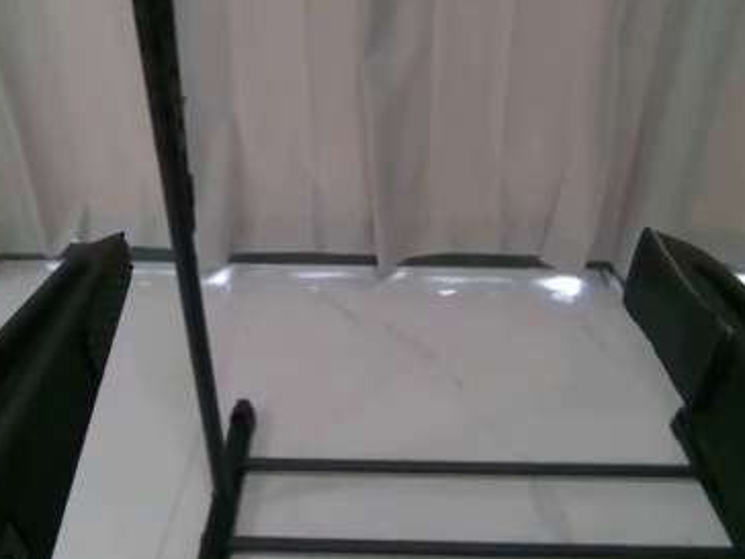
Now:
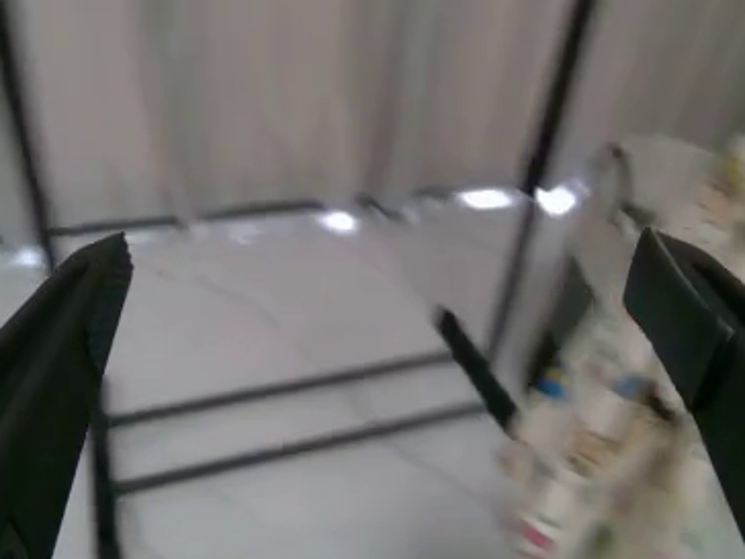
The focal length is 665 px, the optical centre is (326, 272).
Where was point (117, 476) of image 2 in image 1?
[238, 530]
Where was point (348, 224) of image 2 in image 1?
[575, 290]
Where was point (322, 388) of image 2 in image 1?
[505, 479]
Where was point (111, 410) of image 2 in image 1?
[254, 453]
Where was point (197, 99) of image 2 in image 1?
[413, 128]
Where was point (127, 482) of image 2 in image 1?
[247, 540]
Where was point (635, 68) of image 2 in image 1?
out of view
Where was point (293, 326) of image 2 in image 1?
[485, 397]
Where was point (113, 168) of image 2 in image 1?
[317, 197]
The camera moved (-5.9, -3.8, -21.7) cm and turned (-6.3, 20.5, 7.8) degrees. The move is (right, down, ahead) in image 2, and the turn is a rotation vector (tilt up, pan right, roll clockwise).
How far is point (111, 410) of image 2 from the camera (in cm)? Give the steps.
Match in image 1: (254, 453)
Lens distortion: small
Corrected for the turn = (254, 453) rotated by (6.3, -20.5, -7.8) degrees = (22, 416)
Parallax in x = 22 - 111 = -89 px
Pixels from centre = 22 - 326 = -304 px
Depth = (focal length * move right - pixels from centre * move ahead) / parallax = (665 * (-5.9) - (-304) * (-21.7)) / (-89) = (-3923.5 - 6596.8) / (-89) = -10520.3 / (-89) = 118.2 cm
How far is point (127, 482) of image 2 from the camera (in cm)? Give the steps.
Match in image 1: (247, 540)
Lens distortion: small
Corrected for the turn = (247, 540) rotated by (6.3, -20.5, -7.8) degrees = (30, 506)
Parallax in x = 30 - 127 = -97 px
Pixels from centre = 30 - 326 = -296 px
Depth = (focal length * move right - pixels from centre * move ahead) / parallax = (665 * (-5.9) - (-296) * (-21.7)) / (-97) = (-3923.5 - 6423.2) / (-97) = -10346.7 / (-97) = 106.7 cm
